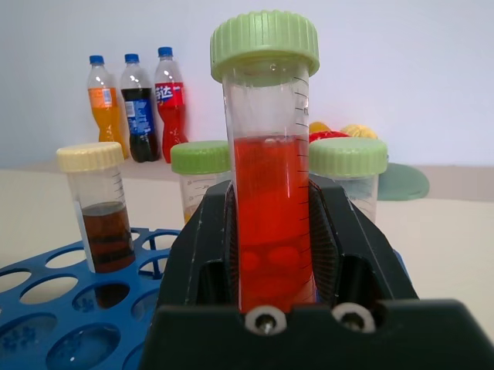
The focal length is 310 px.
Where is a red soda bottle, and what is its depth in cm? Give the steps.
Pixel: (168, 85)
Endpoints: (158, 105), (184, 103)
Size in pixels = √((184 − 158)² + (105 − 103)²) = 26 px
Real size ≈ 5.7 cm
Depth = focal length × real size / size in pixels = 310 × 5.7 / 26 = 68.0 cm
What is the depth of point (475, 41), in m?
0.477
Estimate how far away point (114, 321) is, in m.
0.136
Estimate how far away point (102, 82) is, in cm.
70.4
